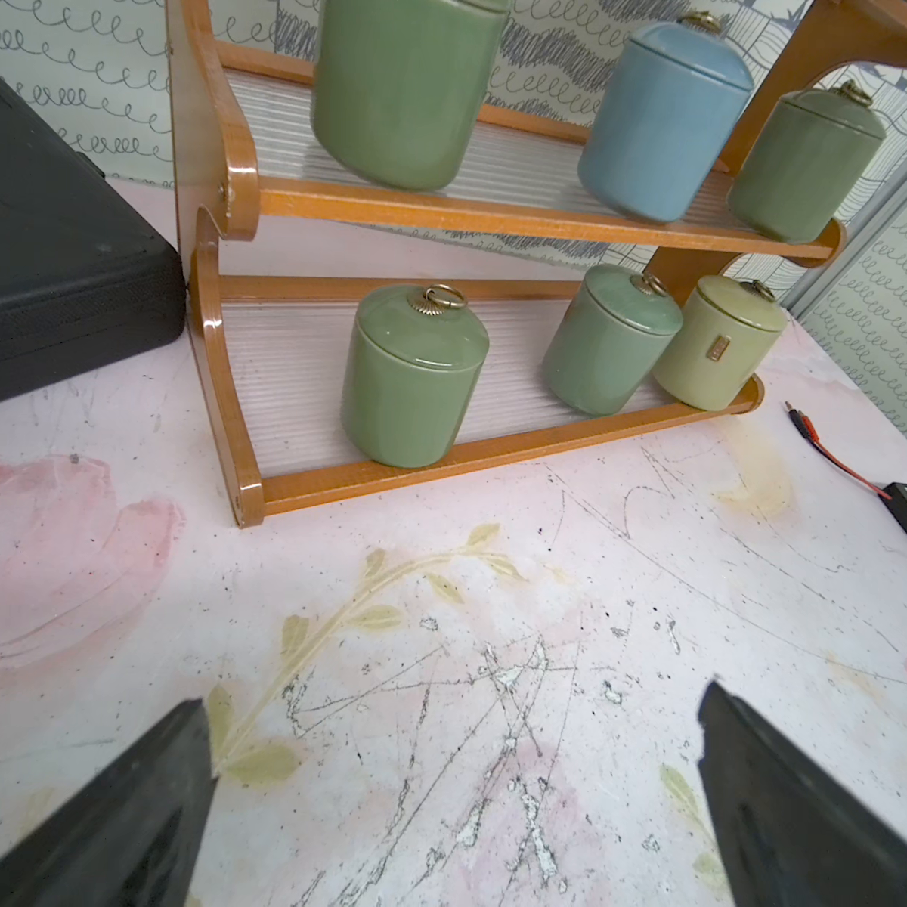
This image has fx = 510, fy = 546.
30 inches forward along the gripper axis — would that still leave it short of the bottom-tier sage green canister near column 734, row 316?
A. No
B. Yes
A
Which direction along each gripper axis, and how far, to get the fingertips on the light blue tea canister near column 678, row 92?
A. left by 5 inches; down by 5 inches; forward by 10 inches
B. right by 5 inches; down by 5 inches; forward by 10 inches
C. right by 5 inches; up by 5 inches; forward by 10 inches
D. left by 5 inches; up by 5 inches; forward by 10 inches
C
For alignment with the bottom-tier sage green canister near column 734, row 316, what lateral step should the arm take?
A. left by 9 inches
B. right by 9 inches
B
